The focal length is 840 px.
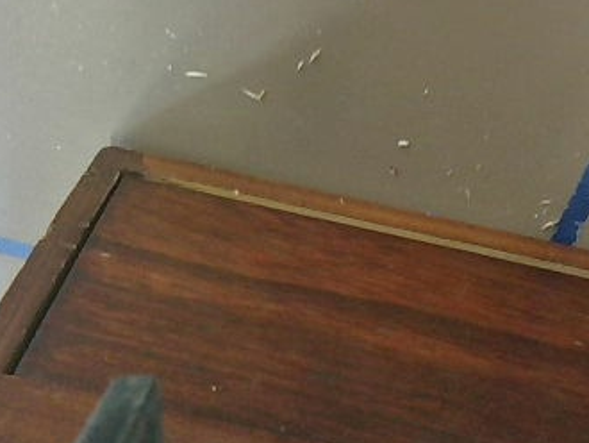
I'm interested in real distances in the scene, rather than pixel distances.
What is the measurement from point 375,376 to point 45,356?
10.1 centimetres

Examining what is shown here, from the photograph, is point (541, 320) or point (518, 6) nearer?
point (518, 6)

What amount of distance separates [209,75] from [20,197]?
0.111 m

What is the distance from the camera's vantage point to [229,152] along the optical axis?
0.324 m

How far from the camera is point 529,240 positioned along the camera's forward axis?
320 millimetres

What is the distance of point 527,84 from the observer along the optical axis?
280 millimetres

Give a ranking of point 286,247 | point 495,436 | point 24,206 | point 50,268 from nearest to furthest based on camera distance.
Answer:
point 495,436 → point 50,268 → point 286,247 → point 24,206

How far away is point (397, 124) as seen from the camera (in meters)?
0.301

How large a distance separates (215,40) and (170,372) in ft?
0.377

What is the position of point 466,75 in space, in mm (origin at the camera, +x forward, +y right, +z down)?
(282, 59, -50)

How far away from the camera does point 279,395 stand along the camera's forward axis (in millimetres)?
256

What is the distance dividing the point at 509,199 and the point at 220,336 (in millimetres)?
122

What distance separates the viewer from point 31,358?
10.05 inches

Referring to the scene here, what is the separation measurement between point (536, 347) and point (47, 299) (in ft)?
0.534

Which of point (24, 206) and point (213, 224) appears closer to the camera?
point (213, 224)

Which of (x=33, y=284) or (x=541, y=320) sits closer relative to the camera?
(x=33, y=284)

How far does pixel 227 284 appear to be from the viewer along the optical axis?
11.31 inches

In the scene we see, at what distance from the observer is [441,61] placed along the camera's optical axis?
281 mm

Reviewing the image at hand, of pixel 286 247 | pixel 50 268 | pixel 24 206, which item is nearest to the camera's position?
pixel 50 268

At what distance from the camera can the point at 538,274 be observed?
1.014 feet

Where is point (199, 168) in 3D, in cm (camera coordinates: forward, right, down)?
(32.5, -3.7, -2.1)

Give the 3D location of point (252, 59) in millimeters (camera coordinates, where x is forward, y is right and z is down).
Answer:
(295, -15, -57)

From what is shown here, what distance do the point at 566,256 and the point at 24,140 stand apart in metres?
0.219
